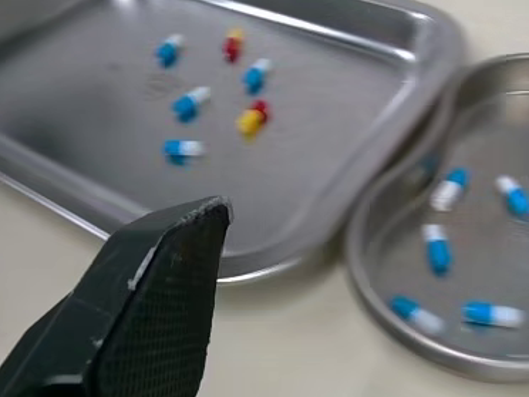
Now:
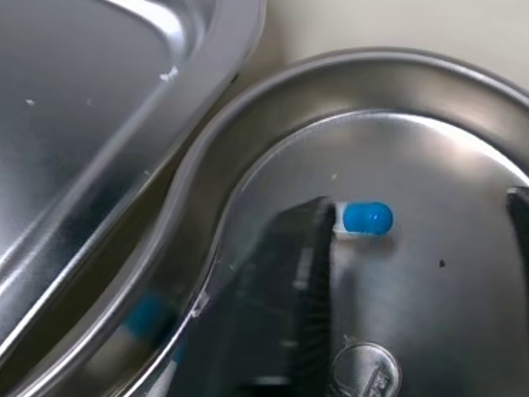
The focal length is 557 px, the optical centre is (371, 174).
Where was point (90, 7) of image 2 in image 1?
[363, 55]
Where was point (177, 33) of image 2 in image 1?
[413, 63]
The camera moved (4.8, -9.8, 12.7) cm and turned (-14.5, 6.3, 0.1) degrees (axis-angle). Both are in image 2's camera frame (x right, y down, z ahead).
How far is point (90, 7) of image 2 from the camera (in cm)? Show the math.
Same point in image 1: (363, 55)
Lens distortion: small
Without the rotation = (363, 55) rotated by (14.5, -6.3, -0.1) degrees = (297, -106)
Disparity in x = 297 - 90 = 207 px
Pixels from centre = 297 - 371 = -74 px
Depth = (focal length · move right - pixels from centre · move ahead) / disparity = (557 · 4.8 - (-74) · 12.7) / 207 = (2673.6 - (-939.8)) / 207 = 3613.4 / 207 = 17.5 cm
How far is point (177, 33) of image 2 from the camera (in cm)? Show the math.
Same point in image 1: (413, 63)
Lens distortion: small
Without the rotation = (413, 63) rotated by (14.5, -6.3, -0.1) degrees = (352, -95)
Disparity in x = 352 - 177 = 175 px
Pixels from centre = 352 - 371 = -19 px
Depth = (focal length · move right - pixels from centre · move ahead) / disparity = (557 · 4.8 - (-19) · 12.7) / 175 = (2673.6 - (-241.3)) / 175 = 2914.9 / 175 = 16.7 cm
